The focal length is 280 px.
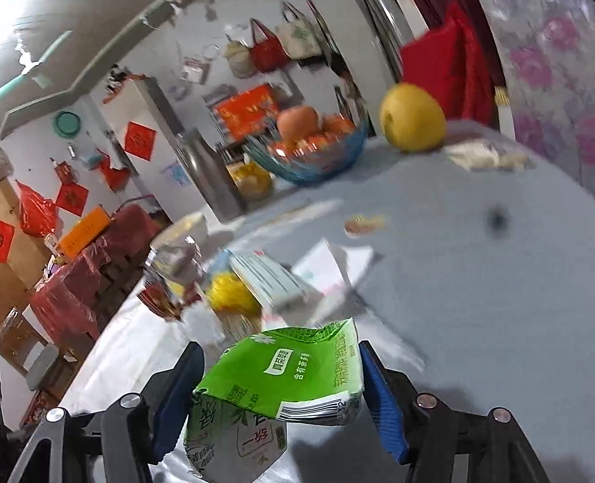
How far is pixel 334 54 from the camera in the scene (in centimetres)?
189.2

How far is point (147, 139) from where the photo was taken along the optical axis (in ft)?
7.15

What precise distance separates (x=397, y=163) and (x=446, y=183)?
0.443ft

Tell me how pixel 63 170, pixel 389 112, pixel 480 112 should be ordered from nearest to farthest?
pixel 389 112, pixel 480 112, pixel 63 170

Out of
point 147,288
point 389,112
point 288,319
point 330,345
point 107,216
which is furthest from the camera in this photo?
point 107,216

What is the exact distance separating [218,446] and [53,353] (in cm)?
209.4

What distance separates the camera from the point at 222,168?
0.53 m

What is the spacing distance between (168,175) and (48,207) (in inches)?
48.01

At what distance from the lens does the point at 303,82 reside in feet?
7.00

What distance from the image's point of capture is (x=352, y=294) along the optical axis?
0.24 m

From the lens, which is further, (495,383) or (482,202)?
(482,202)

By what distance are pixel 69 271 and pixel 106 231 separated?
39.0 cm

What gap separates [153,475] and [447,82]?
1041 millimetres

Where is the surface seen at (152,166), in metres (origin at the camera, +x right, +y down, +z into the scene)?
(-1.364, -0.755, 2.346)

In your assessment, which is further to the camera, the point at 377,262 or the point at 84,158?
the point at 84,158

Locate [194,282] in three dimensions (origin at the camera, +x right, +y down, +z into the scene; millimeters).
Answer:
(-119, 46, 305)

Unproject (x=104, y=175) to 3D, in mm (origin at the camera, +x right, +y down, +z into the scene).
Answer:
(-2082, -799, 2457)

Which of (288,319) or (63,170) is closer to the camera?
(288,319)

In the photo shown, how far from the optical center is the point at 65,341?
138.3 centimetres

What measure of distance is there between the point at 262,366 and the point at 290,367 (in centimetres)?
1.1

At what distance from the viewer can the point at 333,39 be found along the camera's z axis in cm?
176.0

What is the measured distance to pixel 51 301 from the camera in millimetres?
1190

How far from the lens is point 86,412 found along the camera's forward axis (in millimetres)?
230
